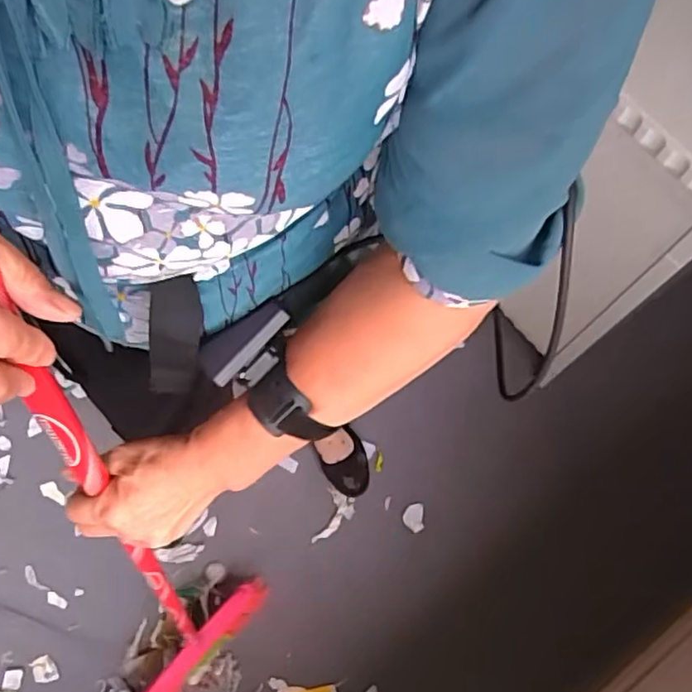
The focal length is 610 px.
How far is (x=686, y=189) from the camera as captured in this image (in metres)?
0.889

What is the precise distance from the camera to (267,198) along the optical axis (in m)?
0.243

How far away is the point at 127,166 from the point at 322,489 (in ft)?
3.604

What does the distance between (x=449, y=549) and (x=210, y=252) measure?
3.660 ft

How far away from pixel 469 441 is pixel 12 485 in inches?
39.66

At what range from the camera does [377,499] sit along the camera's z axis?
1.266 meters

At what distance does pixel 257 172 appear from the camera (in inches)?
8.97

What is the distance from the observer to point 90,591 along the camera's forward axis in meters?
1.137

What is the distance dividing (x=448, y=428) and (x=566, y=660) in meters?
0.544

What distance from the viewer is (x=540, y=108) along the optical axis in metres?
0.253

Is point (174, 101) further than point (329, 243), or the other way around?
point (329, 243)

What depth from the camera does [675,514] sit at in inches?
54.78

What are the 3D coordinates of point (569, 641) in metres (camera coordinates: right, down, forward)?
(0.468, 0.629, 1.250)

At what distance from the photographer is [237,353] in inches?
16.25

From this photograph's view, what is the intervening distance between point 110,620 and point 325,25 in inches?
47.93

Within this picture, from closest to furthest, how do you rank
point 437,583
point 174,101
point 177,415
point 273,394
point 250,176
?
point 174,101 → point 250,176 → point 273,394 → point 177,415 → point 437,583

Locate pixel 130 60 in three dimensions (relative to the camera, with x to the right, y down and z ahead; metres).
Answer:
(-0.064, -0.081, 0.191)

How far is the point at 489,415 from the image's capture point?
4.722 ft

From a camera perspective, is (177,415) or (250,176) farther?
(177,415)

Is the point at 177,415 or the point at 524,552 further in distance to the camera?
the point at 524,552

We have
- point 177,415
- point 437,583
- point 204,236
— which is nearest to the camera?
point 204,236

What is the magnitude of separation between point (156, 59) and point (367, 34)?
64mm

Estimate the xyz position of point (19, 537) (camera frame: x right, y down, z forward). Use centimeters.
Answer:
(-68.2, 40.0, 116.2)
